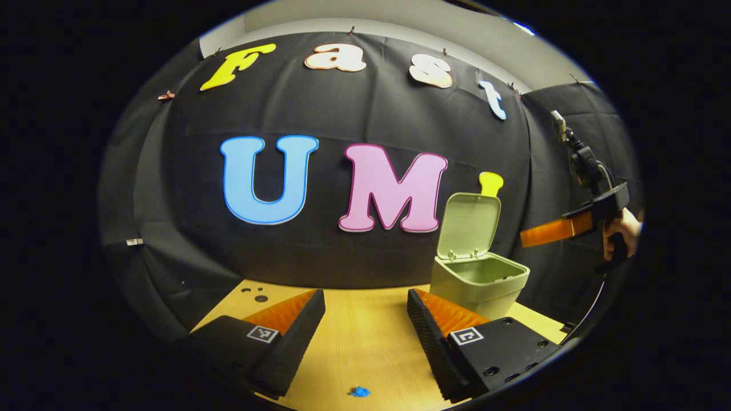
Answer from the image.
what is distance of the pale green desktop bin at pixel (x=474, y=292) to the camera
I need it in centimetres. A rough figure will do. I'd estimate 27 cm.
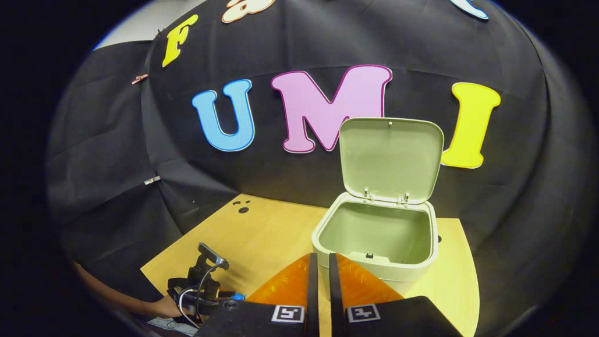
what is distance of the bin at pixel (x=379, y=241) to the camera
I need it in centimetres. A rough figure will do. I'd estimate 43 cm.
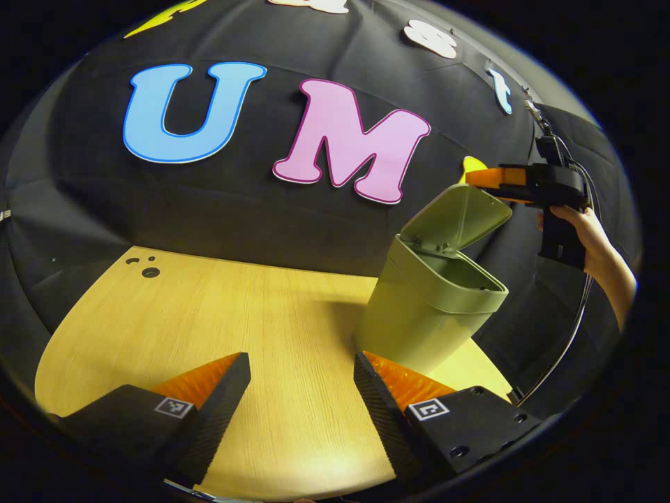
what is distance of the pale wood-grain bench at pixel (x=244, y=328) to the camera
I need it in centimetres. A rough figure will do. I'd estimate 43 cm.
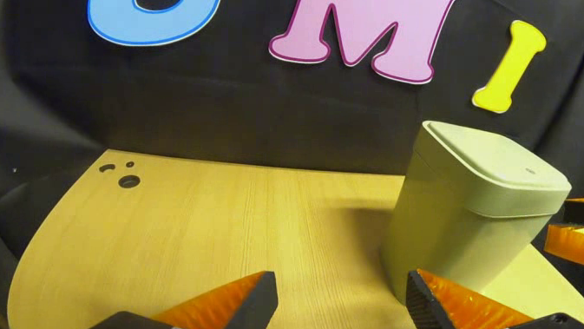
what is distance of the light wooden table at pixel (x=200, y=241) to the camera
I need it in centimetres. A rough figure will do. I'd estimate 47 cm.
